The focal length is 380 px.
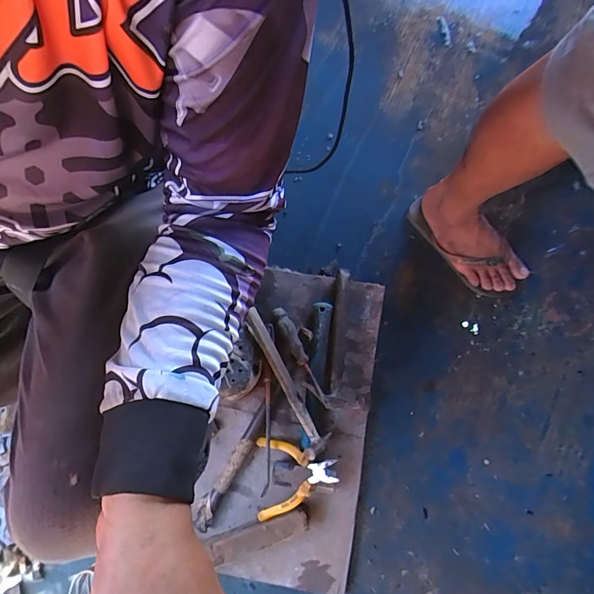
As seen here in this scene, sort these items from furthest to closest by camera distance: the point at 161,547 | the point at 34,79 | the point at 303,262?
1. the point at 303,262
2. the point at 34,79
3. the point at 161,547

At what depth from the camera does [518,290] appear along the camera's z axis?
76.0 centimetres

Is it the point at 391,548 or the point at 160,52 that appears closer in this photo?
the point at 160,52

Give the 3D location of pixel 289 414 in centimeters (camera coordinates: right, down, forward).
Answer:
(-1.3, 21.2, 68.4)

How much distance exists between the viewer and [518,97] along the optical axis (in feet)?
1.25

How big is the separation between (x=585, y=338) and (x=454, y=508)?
45.2cm

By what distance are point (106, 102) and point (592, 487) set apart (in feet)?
3.07

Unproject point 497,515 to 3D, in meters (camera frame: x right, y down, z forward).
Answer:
(0.358, 0.389, 0.679)

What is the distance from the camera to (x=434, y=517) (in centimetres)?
67.4

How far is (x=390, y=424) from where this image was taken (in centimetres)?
70.9

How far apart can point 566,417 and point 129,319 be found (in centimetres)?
80.7

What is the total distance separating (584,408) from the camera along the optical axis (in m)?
0.75

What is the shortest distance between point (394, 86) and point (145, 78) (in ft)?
2.52

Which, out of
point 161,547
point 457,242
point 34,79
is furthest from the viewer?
point 457,242

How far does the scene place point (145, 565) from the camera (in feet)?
0.66

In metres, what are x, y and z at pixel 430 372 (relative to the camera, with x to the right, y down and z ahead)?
(0.253, 0.142, 0.723)

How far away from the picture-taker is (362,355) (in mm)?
710

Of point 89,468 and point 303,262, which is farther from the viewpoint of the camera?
point 303,262

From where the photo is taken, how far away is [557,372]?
0.74m

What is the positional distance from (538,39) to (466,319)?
2.041 feet

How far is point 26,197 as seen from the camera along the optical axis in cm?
33.8

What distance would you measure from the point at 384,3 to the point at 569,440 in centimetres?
103.0

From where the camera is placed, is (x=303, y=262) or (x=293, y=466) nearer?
(x=293, y=466)
